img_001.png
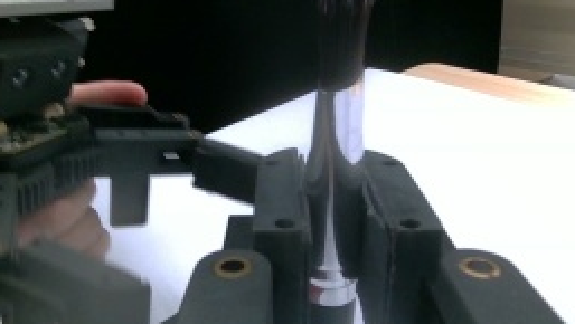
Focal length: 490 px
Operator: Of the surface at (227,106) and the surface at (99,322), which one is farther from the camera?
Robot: the surface at (227,106)
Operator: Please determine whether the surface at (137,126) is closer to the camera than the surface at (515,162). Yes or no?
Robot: yes
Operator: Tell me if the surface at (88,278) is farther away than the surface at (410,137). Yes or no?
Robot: no
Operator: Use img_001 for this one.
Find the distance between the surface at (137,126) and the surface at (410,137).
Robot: 11.2in
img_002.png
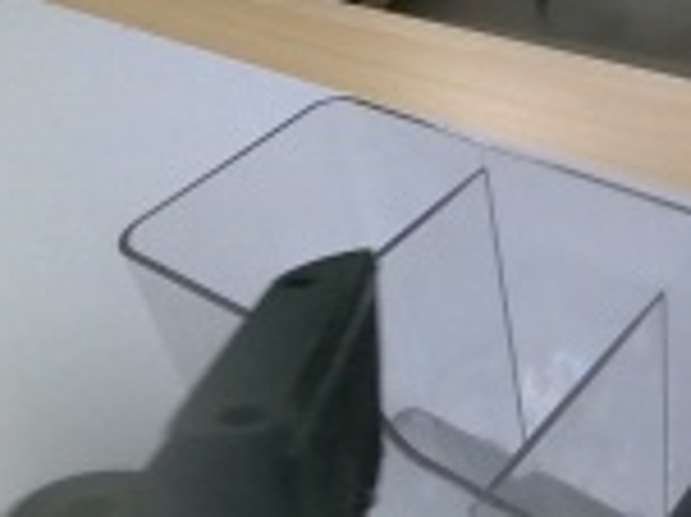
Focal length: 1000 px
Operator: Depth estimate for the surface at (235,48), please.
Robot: 20.9in
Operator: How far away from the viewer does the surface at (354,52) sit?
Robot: 19.8in
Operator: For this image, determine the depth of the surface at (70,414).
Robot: 12.2in
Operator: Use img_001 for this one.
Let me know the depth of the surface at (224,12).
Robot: 48.2in
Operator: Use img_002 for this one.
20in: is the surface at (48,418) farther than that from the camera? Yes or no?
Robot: no
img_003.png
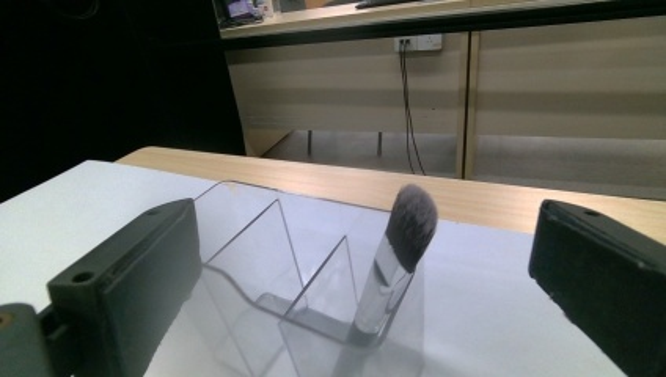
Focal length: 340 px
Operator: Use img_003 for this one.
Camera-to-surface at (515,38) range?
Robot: 44.3in
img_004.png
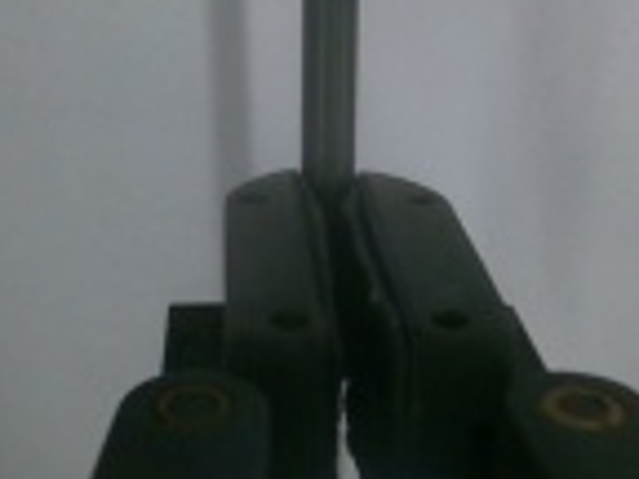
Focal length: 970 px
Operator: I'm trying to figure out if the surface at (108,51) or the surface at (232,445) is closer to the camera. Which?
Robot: the surface at (232,445)
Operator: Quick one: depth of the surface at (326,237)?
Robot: 3.9in
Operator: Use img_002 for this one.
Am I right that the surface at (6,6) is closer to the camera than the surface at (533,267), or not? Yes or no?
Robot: no
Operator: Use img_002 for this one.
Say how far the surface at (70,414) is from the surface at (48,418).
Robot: 0.3in
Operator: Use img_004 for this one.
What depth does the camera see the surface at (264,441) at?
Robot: 2.6in
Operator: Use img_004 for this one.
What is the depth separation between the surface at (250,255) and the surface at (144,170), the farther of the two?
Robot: 2.7in
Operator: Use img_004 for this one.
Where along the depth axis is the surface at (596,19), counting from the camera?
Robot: 6.2in
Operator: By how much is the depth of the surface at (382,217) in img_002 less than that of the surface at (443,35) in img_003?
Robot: 38.4in
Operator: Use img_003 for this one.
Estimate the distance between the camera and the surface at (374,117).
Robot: 57.9in
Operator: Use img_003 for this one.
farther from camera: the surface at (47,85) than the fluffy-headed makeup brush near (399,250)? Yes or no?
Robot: yes
